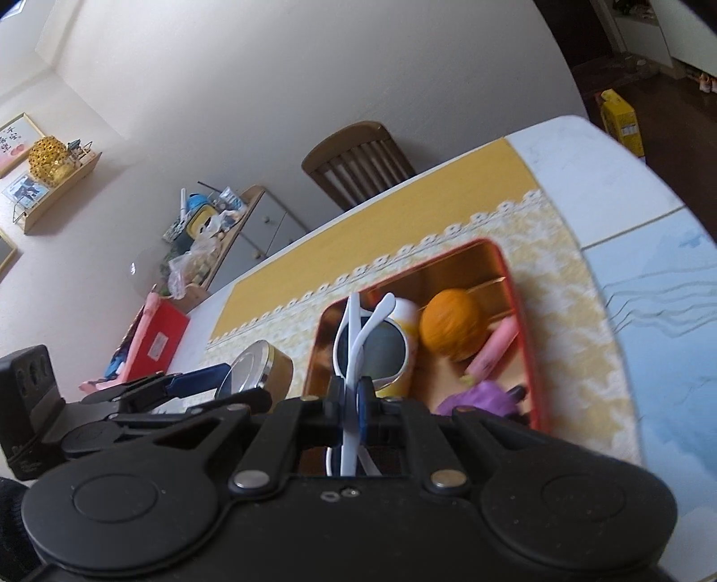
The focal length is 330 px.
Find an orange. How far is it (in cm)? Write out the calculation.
Pixel: (454, 324)
Endpoints: (429, 302), (477, 350)
Size in pixels = sqrt((477 - 429)**2 + (350 - 302)**2) = 68 px
True size ~ 5.2 cm
Depth = focal length * true size / size in pixels = 330 * 5.2 / 68 = 25.2 cm
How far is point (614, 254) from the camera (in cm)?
22.0
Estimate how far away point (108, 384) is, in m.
0.650
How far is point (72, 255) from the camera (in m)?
0.863
